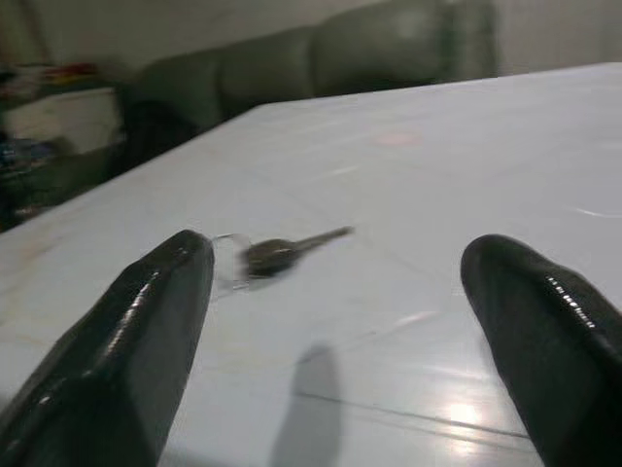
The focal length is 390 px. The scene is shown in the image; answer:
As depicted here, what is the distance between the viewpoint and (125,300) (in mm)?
67

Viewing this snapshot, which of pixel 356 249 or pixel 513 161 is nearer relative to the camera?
pixel 356 249

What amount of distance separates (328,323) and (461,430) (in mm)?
78

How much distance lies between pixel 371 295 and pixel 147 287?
153 millimetres

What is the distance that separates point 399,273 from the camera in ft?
0.721

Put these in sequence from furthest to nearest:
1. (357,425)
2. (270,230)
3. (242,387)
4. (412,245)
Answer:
(270,230) > (412,245) > (242,387) > (357,425)

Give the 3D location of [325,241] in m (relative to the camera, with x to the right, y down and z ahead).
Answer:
(0.010, 0.007, 0.269)

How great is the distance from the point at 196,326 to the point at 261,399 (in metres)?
0.088

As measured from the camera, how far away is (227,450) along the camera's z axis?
0.475 ft

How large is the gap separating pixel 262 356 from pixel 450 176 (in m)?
0.232

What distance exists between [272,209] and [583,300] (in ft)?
0.950

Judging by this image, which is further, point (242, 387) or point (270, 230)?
point (270, 230)

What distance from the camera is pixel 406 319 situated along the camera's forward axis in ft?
0.610

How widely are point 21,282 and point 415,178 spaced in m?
0.332

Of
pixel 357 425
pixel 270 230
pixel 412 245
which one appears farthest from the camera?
pixel 270 230

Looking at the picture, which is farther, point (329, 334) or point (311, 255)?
point (311, 255)

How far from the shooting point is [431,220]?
0.269m

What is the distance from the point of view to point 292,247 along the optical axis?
9.82 inches

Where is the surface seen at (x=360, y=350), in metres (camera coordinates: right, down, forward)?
(0.022, 0.053, 0.175)

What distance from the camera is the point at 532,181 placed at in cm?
29.6

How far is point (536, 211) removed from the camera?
0.254m

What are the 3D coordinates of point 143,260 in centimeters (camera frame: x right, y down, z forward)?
(-3.3, 0.6, 7.8)

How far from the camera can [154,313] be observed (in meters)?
0.066
